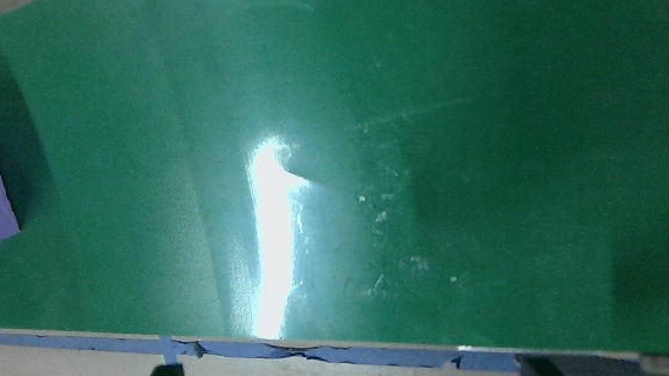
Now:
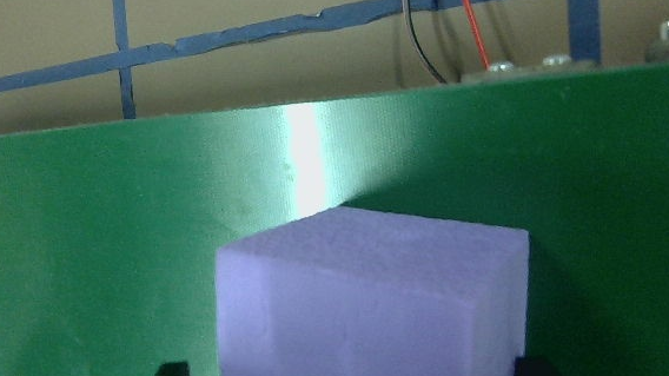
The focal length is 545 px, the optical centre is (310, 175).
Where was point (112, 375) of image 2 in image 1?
[105, 248]
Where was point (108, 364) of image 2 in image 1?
[99, 238]
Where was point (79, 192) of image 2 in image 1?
[39, 72]
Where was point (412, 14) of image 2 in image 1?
out of view
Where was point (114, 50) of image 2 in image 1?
out of view
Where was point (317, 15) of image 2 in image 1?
out of view
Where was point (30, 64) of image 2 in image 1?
out of view
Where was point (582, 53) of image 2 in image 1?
out of view
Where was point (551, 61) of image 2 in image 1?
out of view
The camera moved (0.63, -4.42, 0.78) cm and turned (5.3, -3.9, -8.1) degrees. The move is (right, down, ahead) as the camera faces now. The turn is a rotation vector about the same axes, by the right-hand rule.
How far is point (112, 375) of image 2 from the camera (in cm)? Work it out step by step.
Same point in image 1: (105, 248)
Lens distortion: small
Corrected for the turn = (105, 248) rotated by (-5.3, 3.9, 8.1) degrees = (132, 271)
Shift in y = 271 − 375 = -104 px
Pixels from centre = 271 − 175 = 96 px
Depth = (focal length × move down − pixels from centre × move ahead) / shift = (545 × (-4.42) − 96 × 0.78) / (-104) = (-2408.9 − 74.88) / (-104) = -2483.78 / (-104) = 23.9 cm
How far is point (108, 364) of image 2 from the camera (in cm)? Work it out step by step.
Same point in image 1: (99, 238)
Lens distortion: small
Corrected for the turn = (99, 238) rotated by (-5.3, 3.9, 8.1) degrees = (128, 260)
Shift in y = 260 − 364 = -104 px
Pixels from centre = 260 − 175 = 85 px
Depth = (focal length × move down − pixels from centre × move ahead) / shift = (545 × (-4.42) − 85 × 0.78) / (-104) = (-2408.9 − 66.3) / (-104) = -2475.2 / (-104) = 23.8 cm
